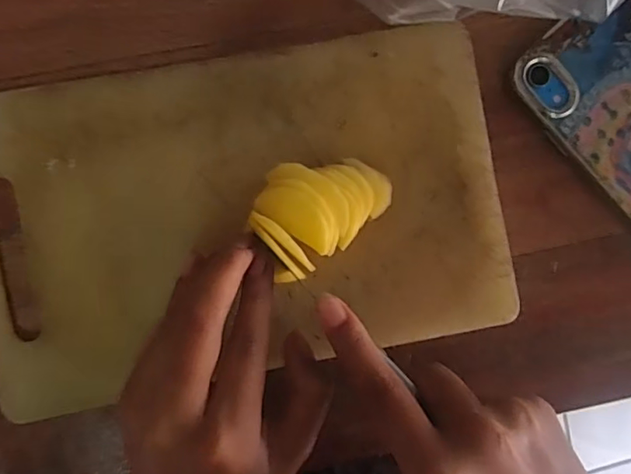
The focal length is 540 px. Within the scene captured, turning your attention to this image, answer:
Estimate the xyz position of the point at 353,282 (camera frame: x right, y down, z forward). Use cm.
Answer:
(1.8, 2.2, 25.5)

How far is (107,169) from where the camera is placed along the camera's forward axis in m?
0.248

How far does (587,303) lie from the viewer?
0.269 m

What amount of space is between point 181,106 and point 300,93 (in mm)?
55

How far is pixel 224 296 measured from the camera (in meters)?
0.208

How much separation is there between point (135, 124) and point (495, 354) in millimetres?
206

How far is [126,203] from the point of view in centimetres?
24.8

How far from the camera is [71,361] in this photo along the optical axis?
0.248 meters

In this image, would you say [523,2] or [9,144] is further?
[9,144]

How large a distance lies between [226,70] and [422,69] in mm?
92

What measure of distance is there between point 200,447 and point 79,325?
0.093 metres

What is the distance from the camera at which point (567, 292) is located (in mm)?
268

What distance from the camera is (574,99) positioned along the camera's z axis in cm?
25.5

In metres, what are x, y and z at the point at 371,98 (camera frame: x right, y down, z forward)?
(0.026, -0.065, 0.253)

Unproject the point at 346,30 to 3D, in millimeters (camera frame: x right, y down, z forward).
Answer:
(15, -97, 255)

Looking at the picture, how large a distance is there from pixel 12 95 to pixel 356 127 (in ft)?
0.509

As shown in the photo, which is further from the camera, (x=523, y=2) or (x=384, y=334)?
(x=384, y=334)

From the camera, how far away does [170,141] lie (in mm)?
249

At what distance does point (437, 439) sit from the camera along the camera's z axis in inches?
7.44

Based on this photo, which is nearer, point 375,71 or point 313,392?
point 313,392
